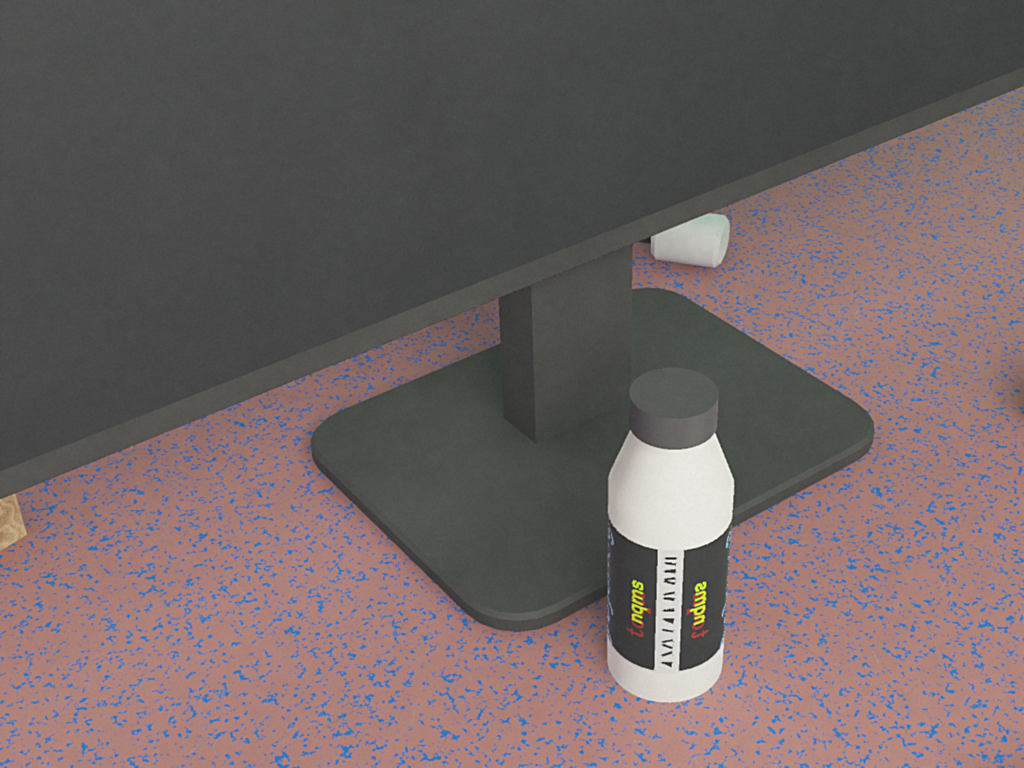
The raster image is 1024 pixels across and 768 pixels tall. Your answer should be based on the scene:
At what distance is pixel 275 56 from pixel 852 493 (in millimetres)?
319

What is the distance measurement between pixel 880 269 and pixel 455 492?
29.6cm

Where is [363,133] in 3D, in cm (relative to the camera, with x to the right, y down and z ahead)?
(-5.3, -8.9, 53.6)

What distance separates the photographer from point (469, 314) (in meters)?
0.793

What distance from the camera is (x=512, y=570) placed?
0.613m

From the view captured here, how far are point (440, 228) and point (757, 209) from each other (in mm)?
346

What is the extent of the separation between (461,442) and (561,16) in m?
0.207

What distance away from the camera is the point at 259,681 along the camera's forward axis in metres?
0.581

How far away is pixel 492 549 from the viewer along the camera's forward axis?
0.624 meters

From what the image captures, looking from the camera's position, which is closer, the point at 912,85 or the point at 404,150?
the point at 404,150

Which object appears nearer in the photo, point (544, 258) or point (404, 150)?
point (404, 150)

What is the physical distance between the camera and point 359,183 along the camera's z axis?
0.545 meters

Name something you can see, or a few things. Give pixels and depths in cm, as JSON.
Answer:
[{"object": "plug", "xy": [693, 241], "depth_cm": 81.1}]

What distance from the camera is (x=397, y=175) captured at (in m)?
0.554

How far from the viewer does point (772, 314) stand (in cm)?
78.3

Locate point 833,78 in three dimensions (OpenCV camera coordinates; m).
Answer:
(0.143, -0.136, 0.674)

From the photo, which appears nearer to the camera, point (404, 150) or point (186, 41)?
point (186, 41)

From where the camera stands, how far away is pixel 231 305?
0.536 meters
